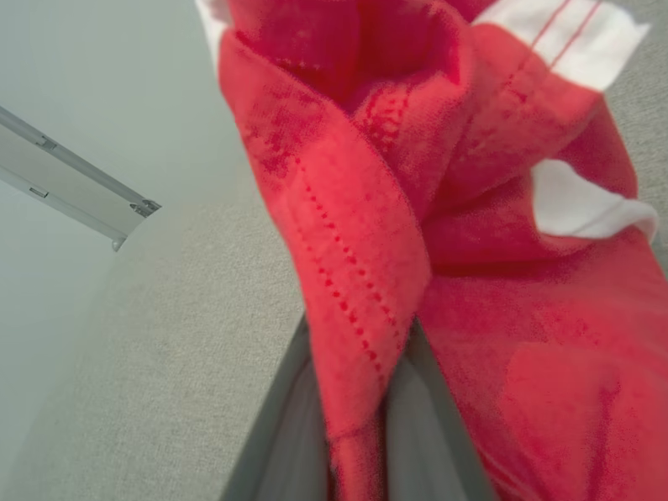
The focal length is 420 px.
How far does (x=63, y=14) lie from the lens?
67.7 cm

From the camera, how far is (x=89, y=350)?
0.486 meters

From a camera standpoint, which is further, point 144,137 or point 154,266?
point 144,137

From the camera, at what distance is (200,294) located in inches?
14.67

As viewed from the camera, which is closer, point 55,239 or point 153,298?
point 153,298

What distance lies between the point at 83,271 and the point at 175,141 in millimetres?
405

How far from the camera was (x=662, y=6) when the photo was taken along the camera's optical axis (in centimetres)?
22.5

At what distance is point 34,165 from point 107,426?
844mm

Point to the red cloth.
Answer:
[476, 270]

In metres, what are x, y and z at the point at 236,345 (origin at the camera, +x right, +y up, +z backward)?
(-0.069, -0.068, -0.301)

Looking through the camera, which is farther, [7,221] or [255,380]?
[7,221]

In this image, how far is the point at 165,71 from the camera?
2.441ft

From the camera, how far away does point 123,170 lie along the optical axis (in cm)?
103.3

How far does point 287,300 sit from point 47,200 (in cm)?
94.7

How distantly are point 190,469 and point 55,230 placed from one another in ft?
3.014

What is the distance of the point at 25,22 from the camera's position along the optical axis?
699mm

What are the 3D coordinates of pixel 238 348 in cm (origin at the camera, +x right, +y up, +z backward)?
(-6.8, -6.9, -30.0)

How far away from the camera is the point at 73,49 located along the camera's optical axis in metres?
0.735
